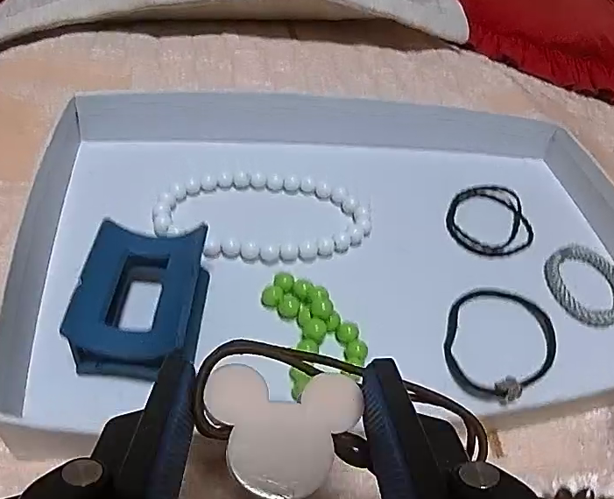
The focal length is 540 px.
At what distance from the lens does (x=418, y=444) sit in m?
0.090

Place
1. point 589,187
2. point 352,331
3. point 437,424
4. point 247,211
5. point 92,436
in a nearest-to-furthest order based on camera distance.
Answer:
point 437,424, point 92,436, point 352,331, point 247,211, point 589,187

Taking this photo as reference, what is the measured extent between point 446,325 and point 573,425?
0.258 ft

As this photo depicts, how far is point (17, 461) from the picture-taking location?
0.547 feet

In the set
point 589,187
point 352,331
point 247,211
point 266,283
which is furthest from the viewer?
point 589,187

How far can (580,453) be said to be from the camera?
0.679 feet

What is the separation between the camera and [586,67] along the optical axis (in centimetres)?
50.9

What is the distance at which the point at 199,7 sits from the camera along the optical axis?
0.420 metres

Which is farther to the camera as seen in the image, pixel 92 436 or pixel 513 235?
pixel 513 235

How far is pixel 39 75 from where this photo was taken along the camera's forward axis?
0.346m

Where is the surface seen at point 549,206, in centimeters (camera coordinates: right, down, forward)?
(16.4, -2.9, 33.7)

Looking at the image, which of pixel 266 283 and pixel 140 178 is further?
pixel 140 178

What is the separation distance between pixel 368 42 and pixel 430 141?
17.4 centimetres

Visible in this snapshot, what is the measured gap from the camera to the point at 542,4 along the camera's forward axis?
1.708 feet

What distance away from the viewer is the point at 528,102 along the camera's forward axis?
433 mm

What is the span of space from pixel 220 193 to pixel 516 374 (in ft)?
0.585

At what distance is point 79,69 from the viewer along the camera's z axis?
0.363 m

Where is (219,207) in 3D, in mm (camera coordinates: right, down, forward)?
(-46, -22, 279)

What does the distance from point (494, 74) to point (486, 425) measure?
360 mm

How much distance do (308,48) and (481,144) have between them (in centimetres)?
17.9

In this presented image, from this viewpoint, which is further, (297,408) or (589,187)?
(589,187)

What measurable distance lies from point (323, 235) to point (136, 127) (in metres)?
0.132

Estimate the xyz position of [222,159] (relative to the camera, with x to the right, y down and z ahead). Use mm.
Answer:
(-49, -53, 312)
